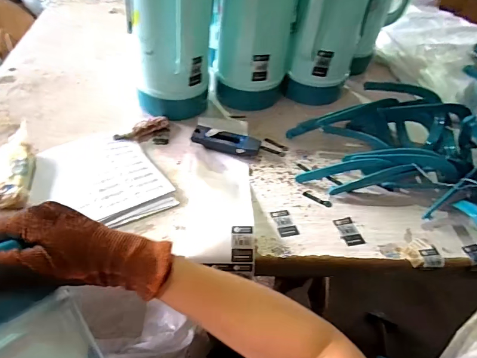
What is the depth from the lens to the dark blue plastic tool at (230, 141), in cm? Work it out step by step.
Edges: (191, 135), (259, 149)
Actual size across the line of sight ≈ 13.6 cm
Apparent size = √((259 - 191)² + (149 - 135)²) = 69 px
Focal length ≈ 350 px
Distance from the camera = focal length × actual size / apparent size = 350 × 13.6 / 69 = 69.0 cm
